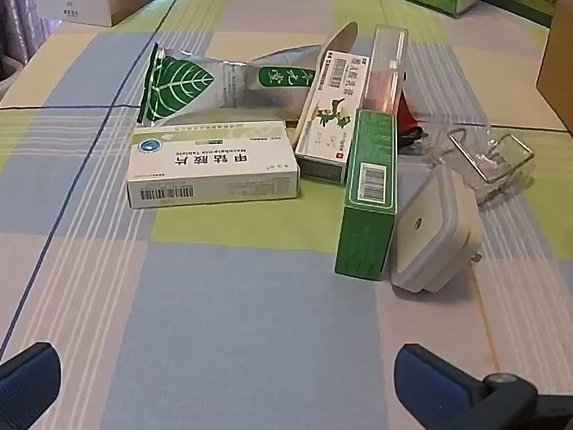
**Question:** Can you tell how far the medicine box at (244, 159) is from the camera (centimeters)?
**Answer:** Depth: 36.5 cm.

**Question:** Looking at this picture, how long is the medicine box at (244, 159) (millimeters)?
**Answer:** About 119 mm, I think.

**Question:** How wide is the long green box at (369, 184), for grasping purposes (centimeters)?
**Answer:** My estimate is 3.0 cm.

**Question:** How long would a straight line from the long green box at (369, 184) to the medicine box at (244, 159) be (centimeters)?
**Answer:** They're about 10.4 cm apart.

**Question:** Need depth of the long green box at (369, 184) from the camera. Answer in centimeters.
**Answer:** Looks like 29.3 cm.

